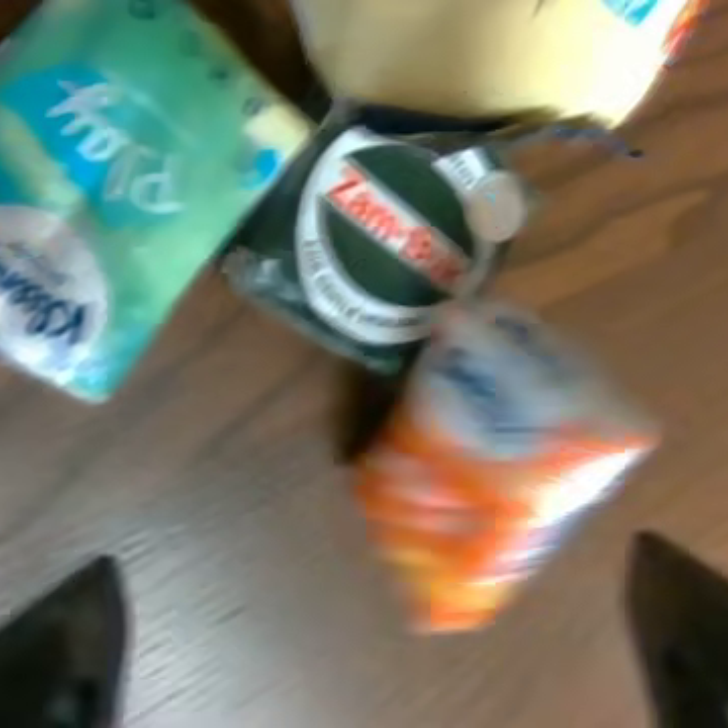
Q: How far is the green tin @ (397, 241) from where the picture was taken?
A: 6.2 inches.
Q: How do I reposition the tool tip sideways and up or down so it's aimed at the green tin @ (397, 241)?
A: Right: 0.3 inches, then up: 1.3 inches.
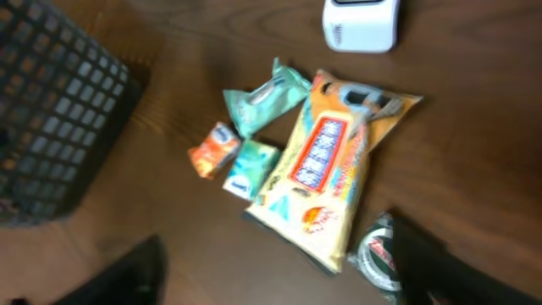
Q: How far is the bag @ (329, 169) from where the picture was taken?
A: 11.5 inches.
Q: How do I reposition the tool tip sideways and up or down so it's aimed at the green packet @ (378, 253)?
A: Right: 4.2 inches, then down: 5.1 inches.
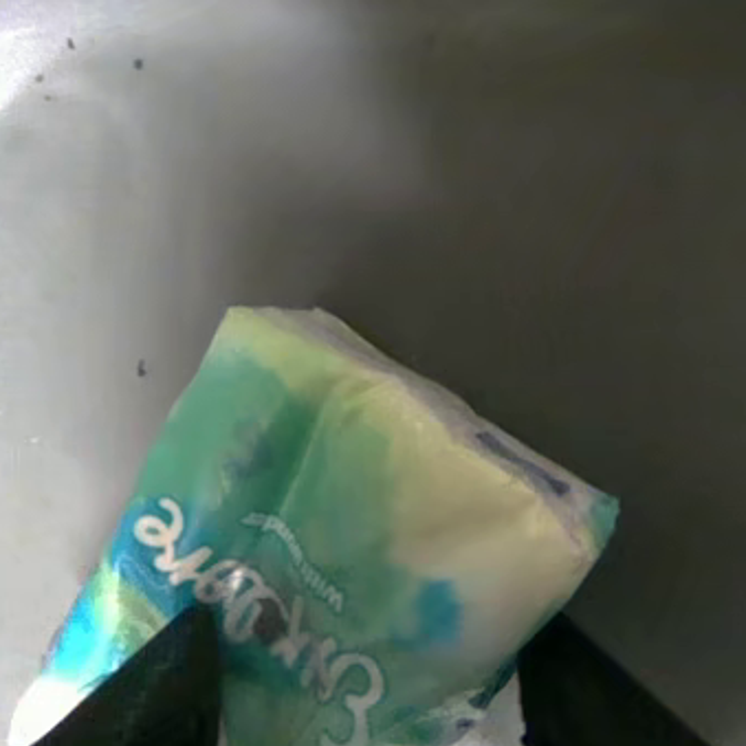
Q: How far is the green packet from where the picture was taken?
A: 2.9 inches.
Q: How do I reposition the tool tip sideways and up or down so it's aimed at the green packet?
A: Right: 0.0 inches, then up: 1.1 inches.
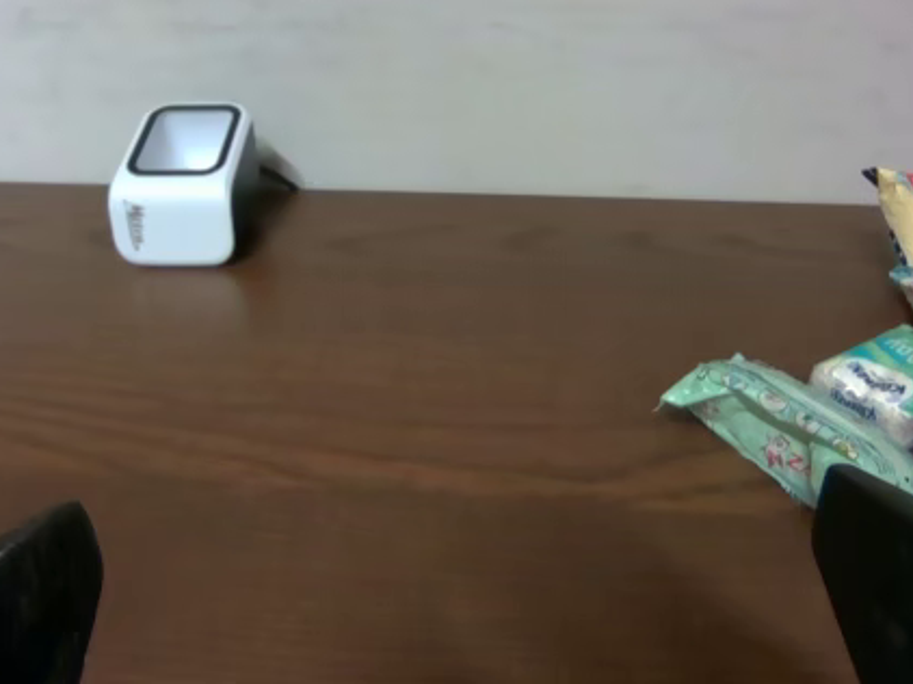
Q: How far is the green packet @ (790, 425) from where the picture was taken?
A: 11.8 inches.
